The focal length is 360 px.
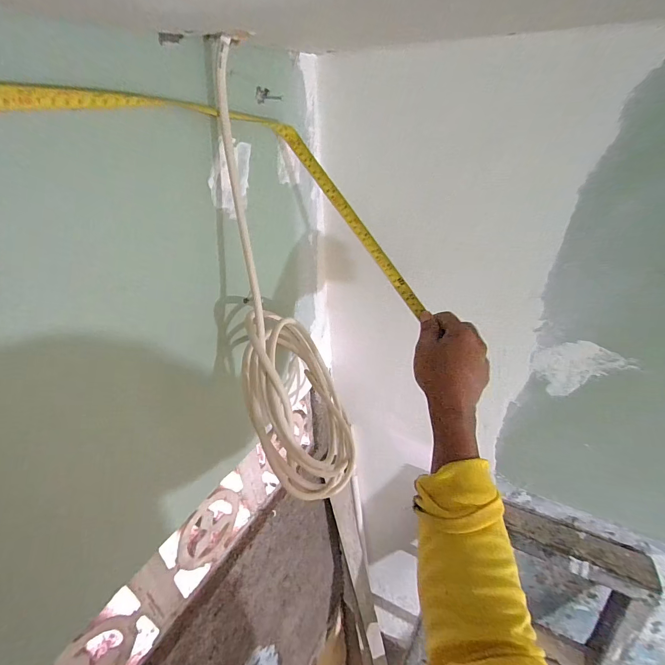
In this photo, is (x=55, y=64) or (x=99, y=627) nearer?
(x=55, y=64)

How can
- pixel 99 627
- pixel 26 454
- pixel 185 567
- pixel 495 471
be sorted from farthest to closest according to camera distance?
pixel 495 471 → pixel 185 567 → pixel 99 627 → pixel 26 454

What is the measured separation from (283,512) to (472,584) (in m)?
0.541

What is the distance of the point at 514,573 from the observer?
1.085 ft

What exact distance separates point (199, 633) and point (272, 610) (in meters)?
0.294

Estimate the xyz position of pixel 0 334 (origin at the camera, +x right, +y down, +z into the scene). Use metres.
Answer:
(-0.269, 0.002, 0.301)

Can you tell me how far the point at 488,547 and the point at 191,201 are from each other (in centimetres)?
47.6

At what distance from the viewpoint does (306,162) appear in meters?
0.485

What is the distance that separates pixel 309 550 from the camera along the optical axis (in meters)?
0.959

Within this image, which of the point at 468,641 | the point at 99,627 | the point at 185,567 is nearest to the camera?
the point at 468,641

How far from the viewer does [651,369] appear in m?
0.465

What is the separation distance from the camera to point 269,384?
16.83 inches

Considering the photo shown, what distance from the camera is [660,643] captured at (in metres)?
0.731

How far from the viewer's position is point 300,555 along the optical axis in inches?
35.93

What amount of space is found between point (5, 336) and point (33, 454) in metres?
0.121

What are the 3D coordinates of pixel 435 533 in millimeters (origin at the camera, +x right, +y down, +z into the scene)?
(105, 205, 354)

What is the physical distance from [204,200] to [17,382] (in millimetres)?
255

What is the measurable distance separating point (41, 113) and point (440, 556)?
506 millimetres

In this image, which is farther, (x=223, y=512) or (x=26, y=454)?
(x=223, y=512)

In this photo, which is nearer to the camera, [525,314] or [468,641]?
[468,641]

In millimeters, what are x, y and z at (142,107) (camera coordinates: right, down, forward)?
(-170, -201, 337)

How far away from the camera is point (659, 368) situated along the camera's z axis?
44.7 centimetres

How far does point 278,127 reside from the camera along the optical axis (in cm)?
47.4
